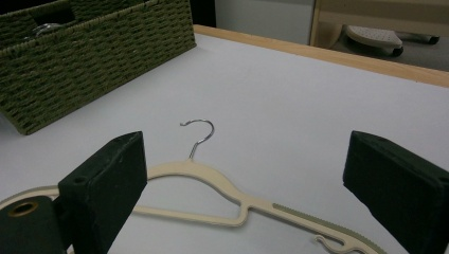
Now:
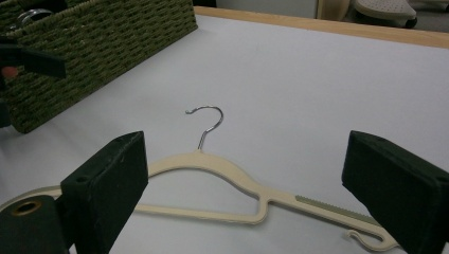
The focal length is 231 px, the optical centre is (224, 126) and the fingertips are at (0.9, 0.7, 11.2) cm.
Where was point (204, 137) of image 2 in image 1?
[195, 147]
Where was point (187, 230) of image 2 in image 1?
[174, 230]
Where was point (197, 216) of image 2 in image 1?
[184, 218]
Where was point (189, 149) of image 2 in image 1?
[181, 158]
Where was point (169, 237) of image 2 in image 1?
[158, 236]
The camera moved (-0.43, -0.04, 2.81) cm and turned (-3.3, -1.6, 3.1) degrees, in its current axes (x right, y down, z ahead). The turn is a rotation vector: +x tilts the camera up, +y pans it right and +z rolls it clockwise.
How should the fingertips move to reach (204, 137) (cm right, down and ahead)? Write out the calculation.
Same point in image 1: (195, 147)
Lens distortion: small
Without the rotation = (195, 147) rotated by (3.3, 1.6, -3.1) degrees = (202, 135)
Disparity in x = 202 - 204 = -2 px, too small to triangulate
Estimated depth: about 26.9 cm
Right of the camera = (x - centre x) * depth / focal length = (204 - 224) * 26.9 / 231 = -2.3 cm
Down from the camera = (y - centre y) * depth / focal length = (137 - 126) * 26.9 / 231 = 1.3 cm
From the fingertips = (right, down, depth) - fingertips = (-2.3, 1.3, 26.9) - (0.9, 0.7, 11.2) = (-3.2, 0.6, 15.7) cm
Would closing now pinch that exact spot? no
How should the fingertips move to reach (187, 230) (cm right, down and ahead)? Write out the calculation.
Same point in image 1: (174, 230)
Lens distortion: small
Without the rotation = (174, 230) rotated by (3.3, 1.6, -3.1) degrees = (187, 216)
Disparity in y = 216 - 230 = -14 px
Pixels from centre = 216 - 126 = 90 px
Depth = (focal length * move down - pixels from centre * move ahead) / disparity = (231 * (-0.04) - 90 * 2.81) / (-14) = (-9.24 - 252.9) / (-14) = -262.14 / (-14) = 18.7 cm
Right of the camera = (x - centre x) * depth / focal length = (187 - 224) * 18.7 / 231 = -3.0 cm
Down from the camera = (y - centre y) * depth / focal length = (230 - 126) * 18.7 / 231 = 8.4 cm
From the fingertips = (right, down, depth) - fingertips = (-3.0, 8.4, 18.7) - (0.9, 0.7, 11.2) = (-3.9, 7.7, 7.5) cm
Would closing now pinch that exact spot? no
